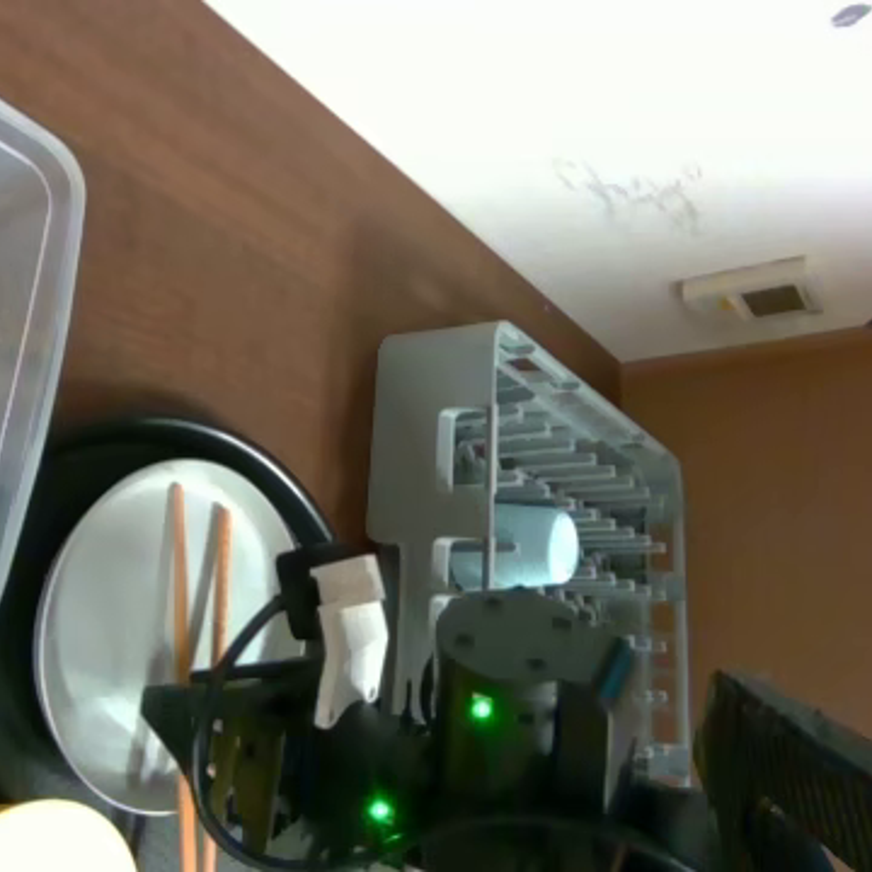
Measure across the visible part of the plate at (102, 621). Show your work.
Actual span ≈ 17.5 cm
Edges: (74, 769), (217, 466)
Span in the image = √((217 − 74)² + (769 − 466)²) = 335 px
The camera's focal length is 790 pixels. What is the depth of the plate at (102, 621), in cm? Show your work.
Distance = focal length × actual span ÷ span in the image = 790 × 17.5 ÷ 335 = 41.3 cm
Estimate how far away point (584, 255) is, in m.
0.820
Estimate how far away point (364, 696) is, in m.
0.358
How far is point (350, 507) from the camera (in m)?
0.594
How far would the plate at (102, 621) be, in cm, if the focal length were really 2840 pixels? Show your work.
Distance = focal length × actual span ÷ span in the image = 2840 × 17.5 ÷ 335 = 148.4 cm
